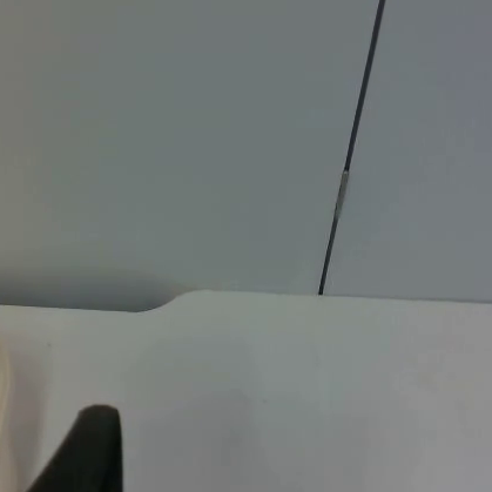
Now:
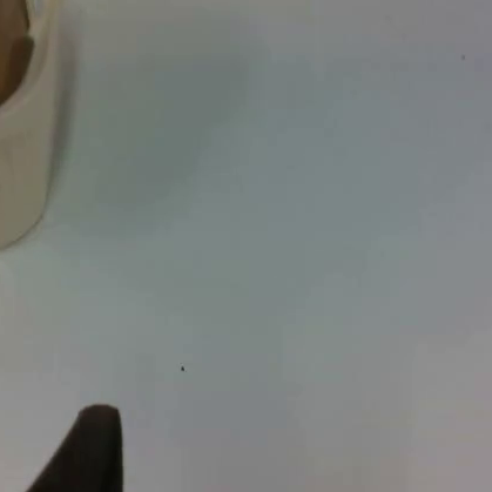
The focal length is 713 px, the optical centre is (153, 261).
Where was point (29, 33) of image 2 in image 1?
out of view
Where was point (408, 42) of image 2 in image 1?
[432, 394]
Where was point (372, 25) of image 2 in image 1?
[388, 365]
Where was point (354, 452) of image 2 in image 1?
out of view
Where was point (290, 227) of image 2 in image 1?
out of view
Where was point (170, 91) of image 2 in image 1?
[150, 473]
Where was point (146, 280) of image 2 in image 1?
out of view
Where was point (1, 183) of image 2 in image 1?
out of view
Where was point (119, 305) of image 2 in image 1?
out of view
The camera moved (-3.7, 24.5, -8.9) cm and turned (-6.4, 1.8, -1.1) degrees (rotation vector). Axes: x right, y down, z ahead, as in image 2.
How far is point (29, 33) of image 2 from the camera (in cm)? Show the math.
Match in image 1: out of view, so can't triangulate
Estimated depth ≈ 45.6 cm
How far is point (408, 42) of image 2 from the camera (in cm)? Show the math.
Match in image 1: (432, 394)
Lens distortion: small
With the camera's turn undone = (432, 394) rotated by (6.4, -1.8, 1.1) degrees = (401, 317)
Parallax in y = 317 − 42 = 275 px
Pixels from centre = 317 − 261 = 56 px
Depth = (focal length × move down − pixels from centre × move ahead) / parallax = (713 × 24.5 − 56 × (-8.9)) / 275 = (17468.5 − (-498.4)) / 275 = 17966.9 / 275 = 65.3 cm
